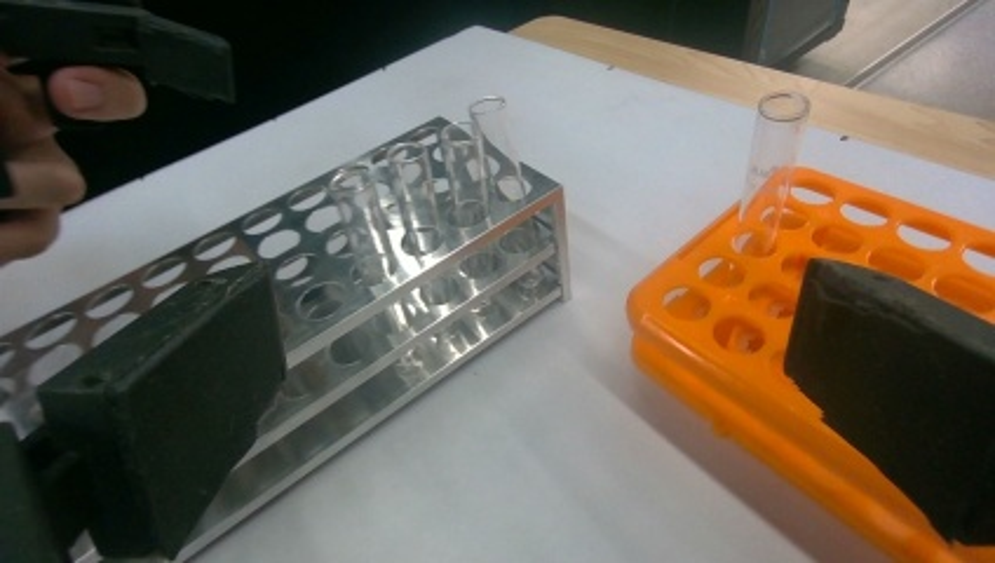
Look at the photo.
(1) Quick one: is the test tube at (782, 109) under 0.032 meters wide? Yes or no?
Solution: Yes
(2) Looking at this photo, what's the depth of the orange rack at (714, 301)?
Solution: 19.6 centimeters
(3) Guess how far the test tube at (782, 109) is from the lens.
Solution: 16.2 centimeters
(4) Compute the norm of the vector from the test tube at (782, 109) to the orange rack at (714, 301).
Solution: 7.2 centimeters
